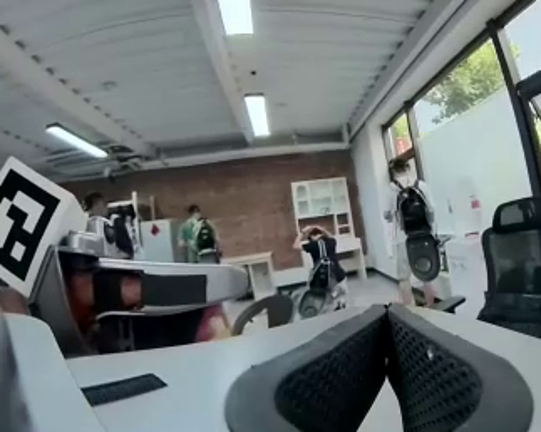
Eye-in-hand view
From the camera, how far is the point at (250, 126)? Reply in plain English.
From where the picture was taken, the point at (250, 126) is about 3.86 m away.

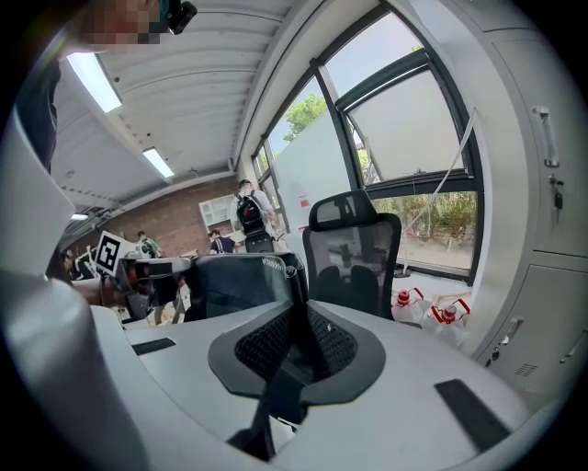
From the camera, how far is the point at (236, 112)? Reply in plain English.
From where the picture was taken, the point at (236, 112) is about 1.75 m away.

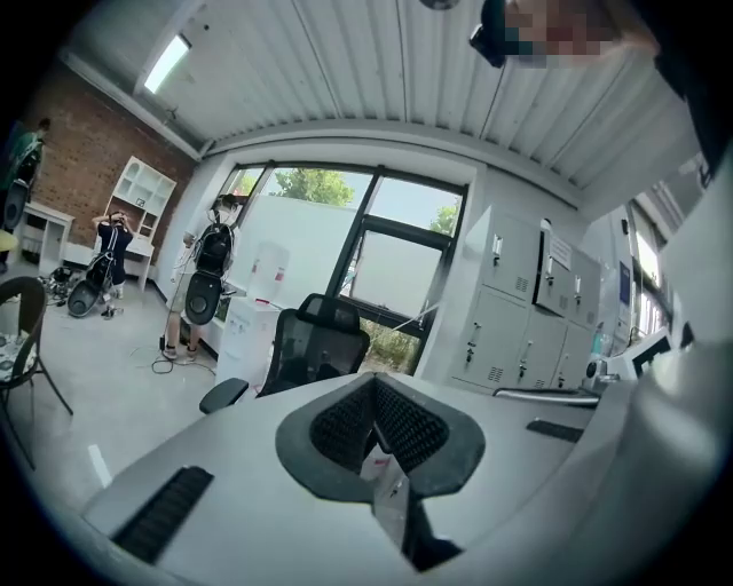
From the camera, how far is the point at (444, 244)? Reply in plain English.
From where the picture was taken, the point at (444, 244) is about 1.42 m away.

